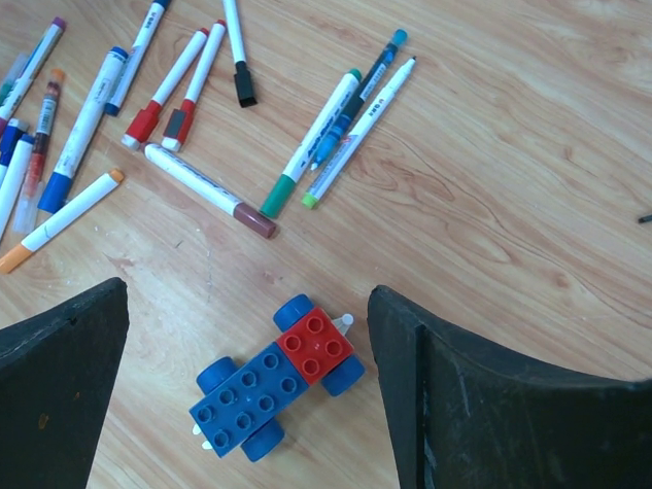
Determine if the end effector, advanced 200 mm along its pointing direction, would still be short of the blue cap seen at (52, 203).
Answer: no
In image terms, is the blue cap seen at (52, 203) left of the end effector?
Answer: yes
